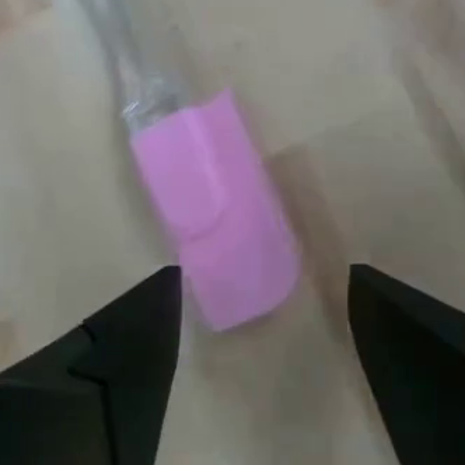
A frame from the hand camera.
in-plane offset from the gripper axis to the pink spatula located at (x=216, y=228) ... Left: 0.6 in; up: 0.3 in
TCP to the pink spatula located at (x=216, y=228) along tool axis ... 0.8 in
